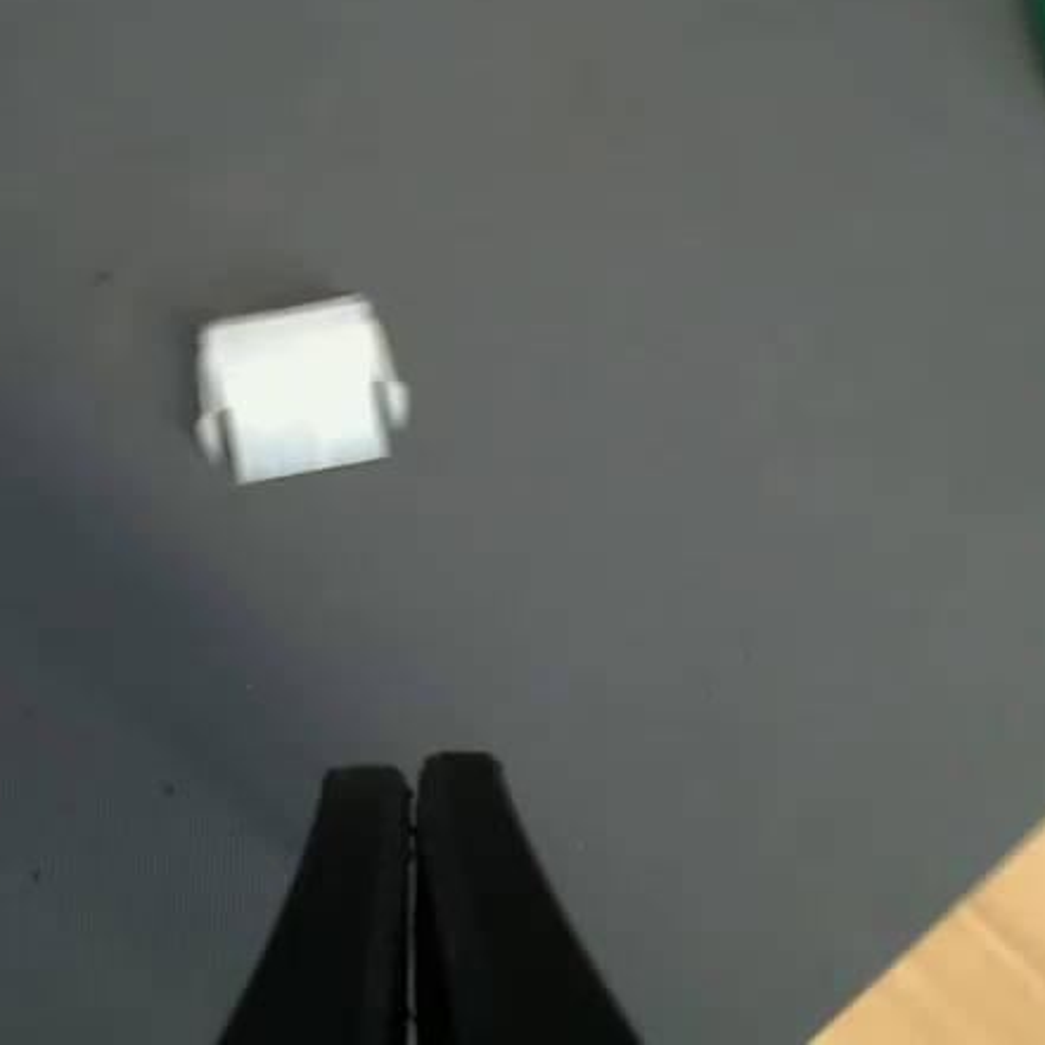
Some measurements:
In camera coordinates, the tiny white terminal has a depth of 21 centimetres.
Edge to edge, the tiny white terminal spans 3 centimetres.
